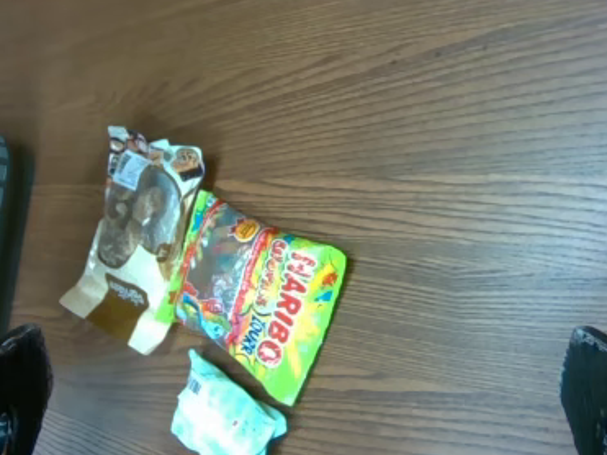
- L/R offset from the jaws to the green gummy bag at pixel [257, 297]: Left 4.4 centimetres
- forward fingertip travel left to the green gummy bag at pixel [257, 297]: 31.9 centimetres
